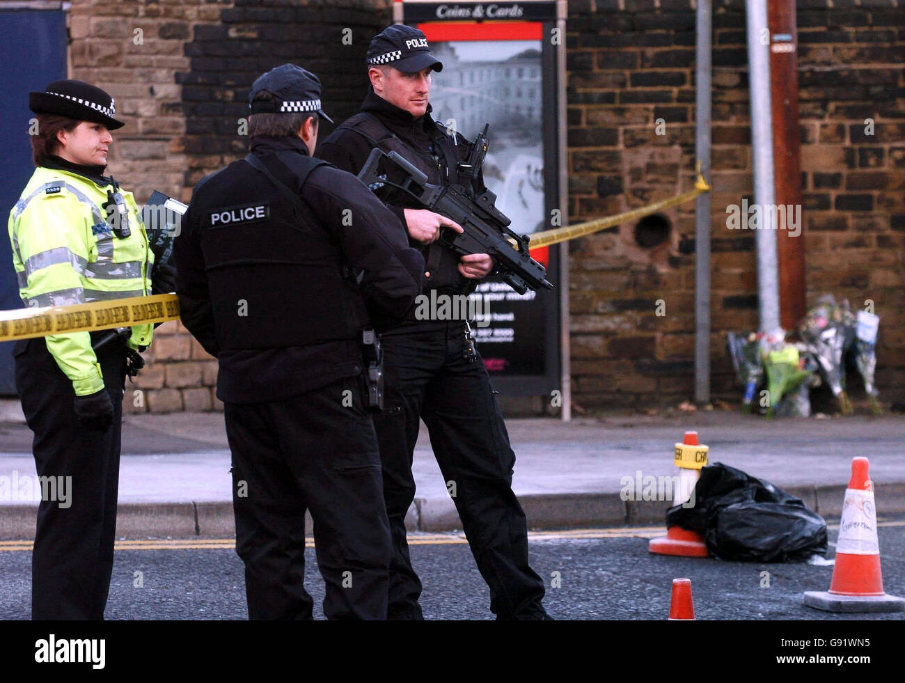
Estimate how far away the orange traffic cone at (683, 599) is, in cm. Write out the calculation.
Endpoints: (681, 578), (681, 619)
Actual size ≈ 13.9 cm
Apparent size = 619 - 578 = 41 px
Focal length ≈ 2810 px
Distance = focal length · actual size / apparent size = 2810 · 13.9 / 41 = 952.7 cm
